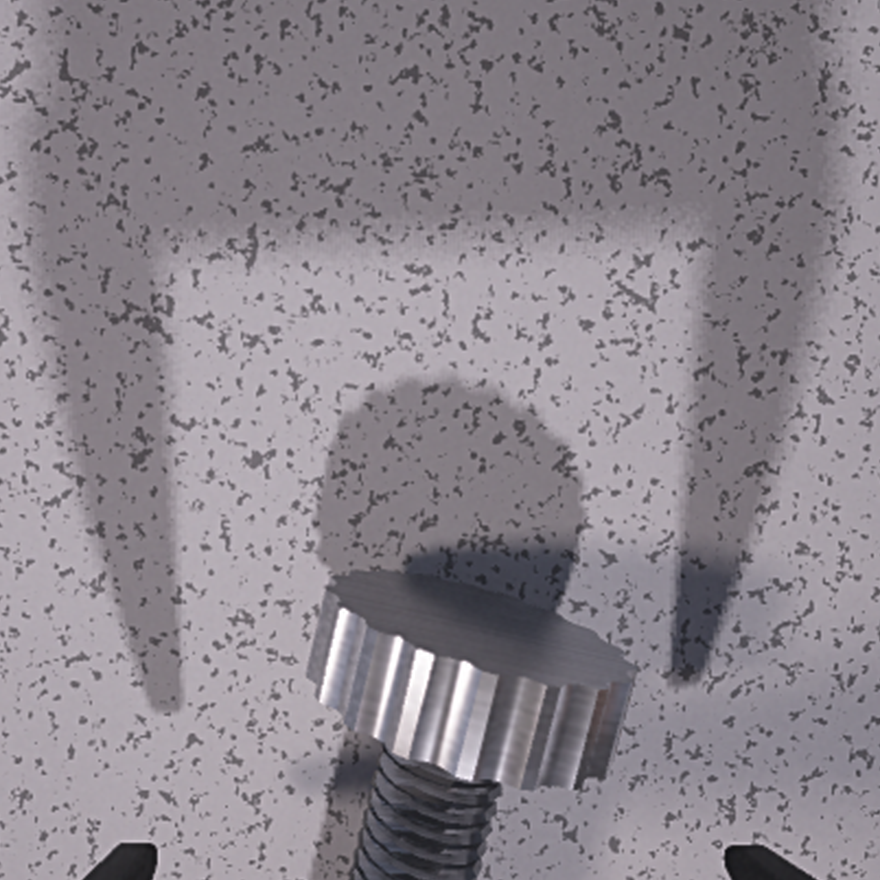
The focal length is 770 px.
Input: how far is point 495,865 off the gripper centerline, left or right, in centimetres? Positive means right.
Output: +1.1
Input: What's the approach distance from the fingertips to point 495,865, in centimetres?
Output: 2.0
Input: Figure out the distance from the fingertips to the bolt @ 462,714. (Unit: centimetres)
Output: 3.3
